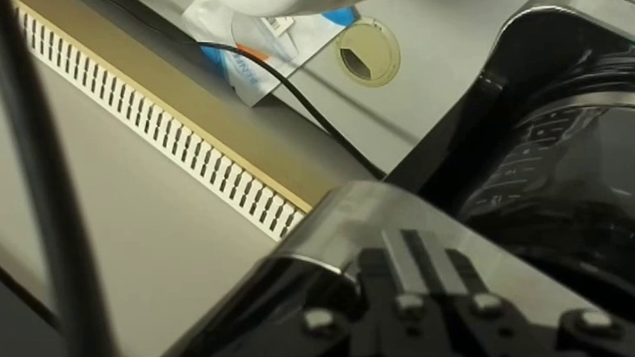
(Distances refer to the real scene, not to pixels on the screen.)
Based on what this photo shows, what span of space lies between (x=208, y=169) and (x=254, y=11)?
0.27 meters

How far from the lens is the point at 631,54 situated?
0.32 m

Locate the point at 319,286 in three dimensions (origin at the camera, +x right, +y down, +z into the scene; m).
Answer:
(0.000, 0.030, 0.174)

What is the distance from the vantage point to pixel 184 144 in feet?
2.05

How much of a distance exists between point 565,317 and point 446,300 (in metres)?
0.02

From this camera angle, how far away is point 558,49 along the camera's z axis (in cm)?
34.2

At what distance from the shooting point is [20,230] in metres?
0.56

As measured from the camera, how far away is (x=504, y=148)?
325 mm

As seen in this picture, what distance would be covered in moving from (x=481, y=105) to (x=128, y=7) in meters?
0.53

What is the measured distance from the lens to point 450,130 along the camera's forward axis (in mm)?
350

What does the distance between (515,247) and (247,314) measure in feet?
0.41

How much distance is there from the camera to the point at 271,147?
2.034 ft

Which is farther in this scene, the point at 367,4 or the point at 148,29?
the point at 148,29

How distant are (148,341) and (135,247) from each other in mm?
96

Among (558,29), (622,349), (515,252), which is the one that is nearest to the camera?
(622,349)

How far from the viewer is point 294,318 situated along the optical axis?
0.12 m

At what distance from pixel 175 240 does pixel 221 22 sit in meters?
0.26

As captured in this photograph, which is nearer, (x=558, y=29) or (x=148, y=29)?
(x=558, y=29)

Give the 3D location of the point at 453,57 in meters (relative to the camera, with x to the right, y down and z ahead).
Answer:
(0.121, -0.108, 0.585)

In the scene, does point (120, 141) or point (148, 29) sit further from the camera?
point (148, 29)

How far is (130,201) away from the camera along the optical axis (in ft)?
2.02

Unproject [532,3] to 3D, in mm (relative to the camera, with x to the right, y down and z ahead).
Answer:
(114, -92, 348)

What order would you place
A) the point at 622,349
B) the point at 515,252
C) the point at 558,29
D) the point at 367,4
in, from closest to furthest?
1. the point at 622,349
2. the point at 515,252
3. the point at 558,29
4. the point at 367,4
